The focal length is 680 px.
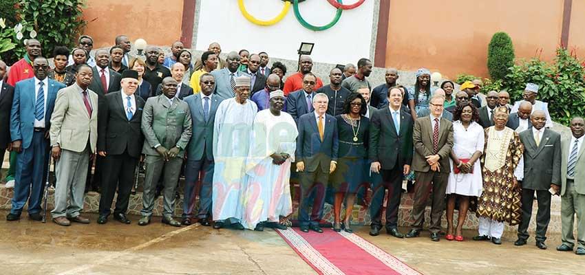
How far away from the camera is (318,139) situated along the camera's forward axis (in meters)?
8.47

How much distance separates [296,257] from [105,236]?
6.82 feet

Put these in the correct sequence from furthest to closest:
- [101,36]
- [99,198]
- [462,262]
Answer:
[101,36], [99,198], [462,262]

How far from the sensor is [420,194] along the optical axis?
8.61 m

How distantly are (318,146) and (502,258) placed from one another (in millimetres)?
2520

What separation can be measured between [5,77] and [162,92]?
6.06ft

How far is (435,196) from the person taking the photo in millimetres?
8688

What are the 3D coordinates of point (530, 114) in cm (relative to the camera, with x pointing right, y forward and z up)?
(340, 978, 33)

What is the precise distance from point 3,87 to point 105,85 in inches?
46.8

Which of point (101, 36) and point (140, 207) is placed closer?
point (140, 207)

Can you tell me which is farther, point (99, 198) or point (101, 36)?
point (101, 36)

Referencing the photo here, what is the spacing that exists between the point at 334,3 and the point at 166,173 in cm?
782

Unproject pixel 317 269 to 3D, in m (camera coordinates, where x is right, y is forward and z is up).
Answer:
(0.24, 6.48, -1.25)

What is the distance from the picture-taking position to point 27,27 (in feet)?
42.5

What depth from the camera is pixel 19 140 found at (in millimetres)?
7836

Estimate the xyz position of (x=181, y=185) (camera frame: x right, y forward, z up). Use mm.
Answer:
(-1508, 9273, -649)

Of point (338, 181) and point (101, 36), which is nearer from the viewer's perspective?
point (338, 181)

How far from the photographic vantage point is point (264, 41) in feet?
48.7

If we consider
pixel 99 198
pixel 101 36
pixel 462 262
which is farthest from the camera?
pixel 101 36

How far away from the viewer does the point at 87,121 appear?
7.93 metres

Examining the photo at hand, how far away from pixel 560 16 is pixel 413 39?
360 centimetres

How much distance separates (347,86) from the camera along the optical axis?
980 centimetres

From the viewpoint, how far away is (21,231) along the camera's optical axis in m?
7.31
